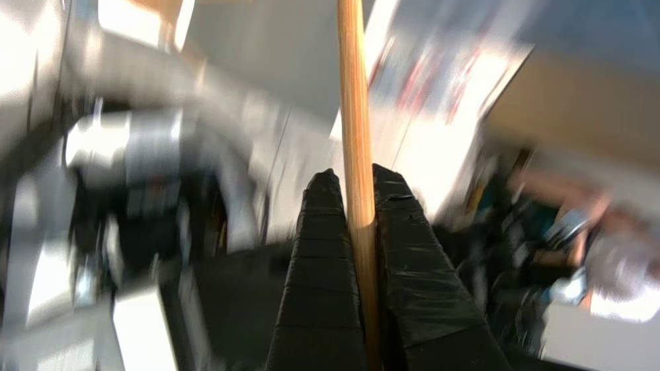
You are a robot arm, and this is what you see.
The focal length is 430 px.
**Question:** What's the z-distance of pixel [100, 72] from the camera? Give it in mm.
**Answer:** ~867 mm

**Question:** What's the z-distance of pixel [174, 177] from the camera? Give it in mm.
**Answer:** ~810 mm

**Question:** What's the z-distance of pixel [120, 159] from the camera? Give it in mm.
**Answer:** ~728 mm

